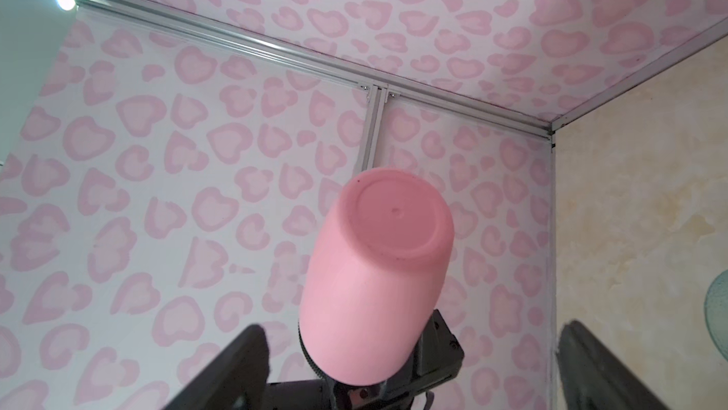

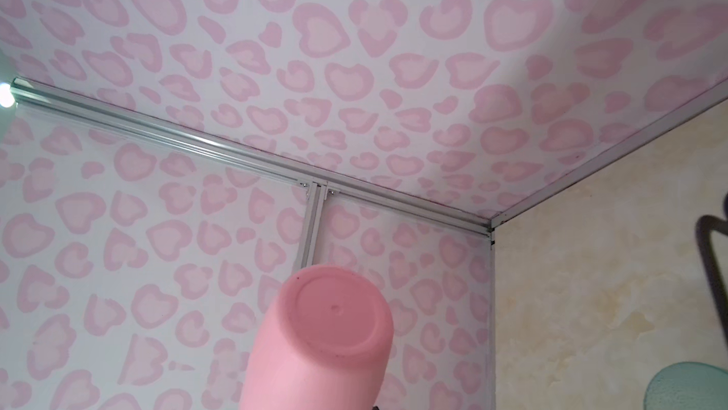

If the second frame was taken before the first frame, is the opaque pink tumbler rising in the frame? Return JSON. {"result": "yes"}
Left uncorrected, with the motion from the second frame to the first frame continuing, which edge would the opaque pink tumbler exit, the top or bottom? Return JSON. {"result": "top"}
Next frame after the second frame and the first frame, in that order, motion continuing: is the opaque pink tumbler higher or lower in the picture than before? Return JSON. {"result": "higher"}
